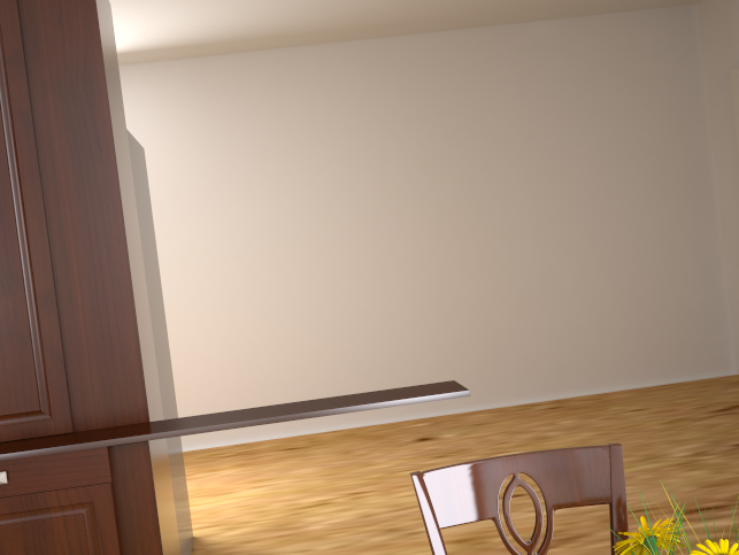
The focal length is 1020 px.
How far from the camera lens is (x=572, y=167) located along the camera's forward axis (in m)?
6.70

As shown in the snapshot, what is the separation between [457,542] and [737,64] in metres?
3.78

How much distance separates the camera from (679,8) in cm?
676

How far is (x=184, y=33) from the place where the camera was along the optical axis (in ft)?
18.1

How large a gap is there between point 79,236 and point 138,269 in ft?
1.15

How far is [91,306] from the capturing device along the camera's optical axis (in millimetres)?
3014

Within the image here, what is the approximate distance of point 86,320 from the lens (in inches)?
119

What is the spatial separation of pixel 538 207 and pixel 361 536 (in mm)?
3033

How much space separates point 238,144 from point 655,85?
2.76m

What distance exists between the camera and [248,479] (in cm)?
548

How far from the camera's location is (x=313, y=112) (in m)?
6.43

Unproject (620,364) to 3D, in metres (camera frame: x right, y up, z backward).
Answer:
(1.64, -0.57, -6.81)

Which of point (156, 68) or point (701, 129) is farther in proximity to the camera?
point (701, 129)

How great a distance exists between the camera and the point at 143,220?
3.84 metres

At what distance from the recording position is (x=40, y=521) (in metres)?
2.83

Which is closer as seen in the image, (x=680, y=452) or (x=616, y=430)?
(x=680, y=452)

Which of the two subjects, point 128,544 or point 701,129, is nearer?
point 128,544

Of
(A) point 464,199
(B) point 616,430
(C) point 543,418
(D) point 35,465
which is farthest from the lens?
(A) point 464,199

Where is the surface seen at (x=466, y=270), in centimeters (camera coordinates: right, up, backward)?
(62, 5, -662)

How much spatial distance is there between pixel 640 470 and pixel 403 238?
2.29 metres

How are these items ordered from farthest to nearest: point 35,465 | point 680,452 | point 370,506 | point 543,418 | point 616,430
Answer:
1. point 543,418
2. point 616,430
3. point 680,452
4. point 370,506
5. point 35,465

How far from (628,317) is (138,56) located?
3.56 meters

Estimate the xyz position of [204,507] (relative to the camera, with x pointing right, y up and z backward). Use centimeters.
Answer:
(-82, -114, -503)
